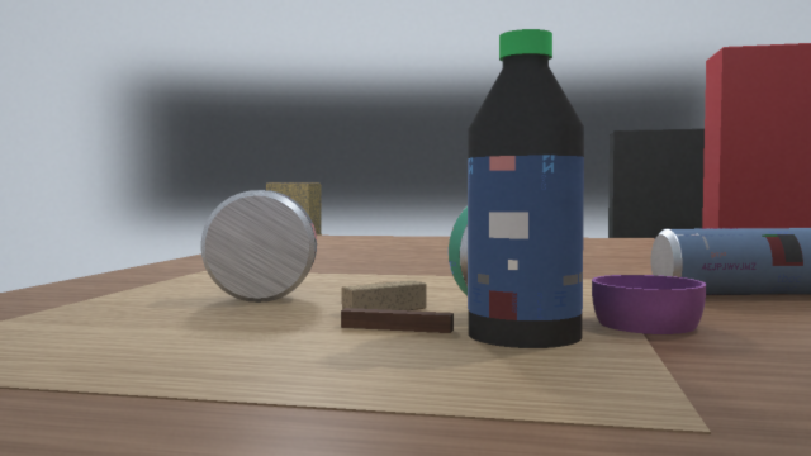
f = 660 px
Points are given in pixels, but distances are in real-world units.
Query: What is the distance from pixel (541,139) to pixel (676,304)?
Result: approx. 13 centimetres
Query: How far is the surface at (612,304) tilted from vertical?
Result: approx. 7 deg
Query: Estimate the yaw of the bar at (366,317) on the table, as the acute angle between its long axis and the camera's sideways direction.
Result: approx. 15 deg
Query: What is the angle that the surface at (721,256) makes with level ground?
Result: approx. 75 deg
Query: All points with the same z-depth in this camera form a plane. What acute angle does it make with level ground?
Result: approx. 87 deg
